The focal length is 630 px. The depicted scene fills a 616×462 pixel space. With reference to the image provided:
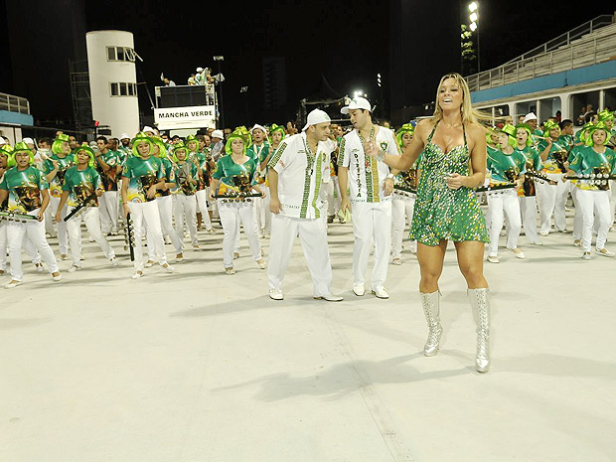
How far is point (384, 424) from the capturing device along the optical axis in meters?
3.59

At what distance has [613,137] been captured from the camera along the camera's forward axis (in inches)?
479

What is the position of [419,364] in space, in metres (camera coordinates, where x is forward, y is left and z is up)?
(4.60, -0.81, -0.96)

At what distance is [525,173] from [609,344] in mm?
4745

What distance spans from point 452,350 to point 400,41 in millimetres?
34747

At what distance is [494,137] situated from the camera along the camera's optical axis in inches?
332

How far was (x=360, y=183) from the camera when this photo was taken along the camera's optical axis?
22.3 ft

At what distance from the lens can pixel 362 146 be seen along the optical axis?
6.76 m

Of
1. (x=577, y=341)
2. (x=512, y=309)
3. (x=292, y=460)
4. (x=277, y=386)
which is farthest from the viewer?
(x=512, y=309)

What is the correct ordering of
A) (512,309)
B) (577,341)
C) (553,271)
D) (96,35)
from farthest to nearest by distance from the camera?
(96,35), (553,271), (512,309), (577,341)

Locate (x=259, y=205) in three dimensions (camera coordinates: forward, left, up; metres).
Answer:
(12.38, 0.94, 0.51)

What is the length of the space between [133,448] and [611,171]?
7507 millimetres

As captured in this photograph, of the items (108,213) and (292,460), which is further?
(108,213)

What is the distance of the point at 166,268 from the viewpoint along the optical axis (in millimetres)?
8875

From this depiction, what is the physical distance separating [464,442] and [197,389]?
180 cm

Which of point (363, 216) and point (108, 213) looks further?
point (108, 213)

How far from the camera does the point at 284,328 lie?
5.70 meters

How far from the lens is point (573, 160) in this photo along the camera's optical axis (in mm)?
8805

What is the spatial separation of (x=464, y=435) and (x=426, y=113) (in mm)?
32788

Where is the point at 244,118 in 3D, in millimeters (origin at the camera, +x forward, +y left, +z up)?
(52104, 5197, 9243)

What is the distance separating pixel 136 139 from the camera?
857 centimetres

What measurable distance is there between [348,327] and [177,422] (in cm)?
225
